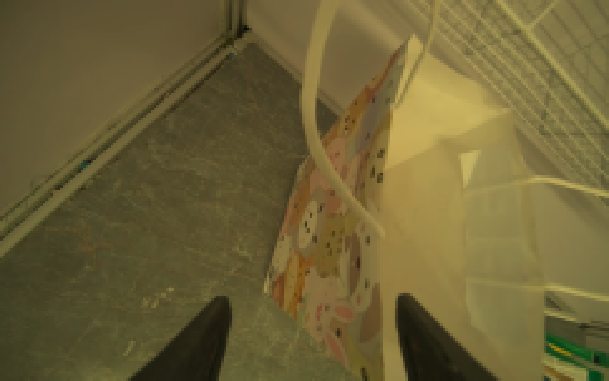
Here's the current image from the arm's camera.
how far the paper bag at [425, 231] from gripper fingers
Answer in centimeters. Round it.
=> 19 centimeters
